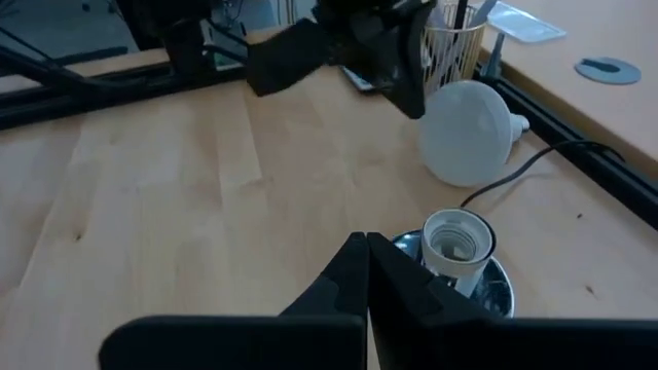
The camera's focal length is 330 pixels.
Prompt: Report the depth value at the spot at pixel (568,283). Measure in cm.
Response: 24.7cm

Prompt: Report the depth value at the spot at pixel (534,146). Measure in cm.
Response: 35.4cm

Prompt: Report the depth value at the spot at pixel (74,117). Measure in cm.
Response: 45.6cm

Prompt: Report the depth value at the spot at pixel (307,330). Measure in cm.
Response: 3.5cm

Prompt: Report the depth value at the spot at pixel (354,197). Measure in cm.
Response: 32.1cm

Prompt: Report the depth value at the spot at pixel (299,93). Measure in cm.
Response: 46.0cm

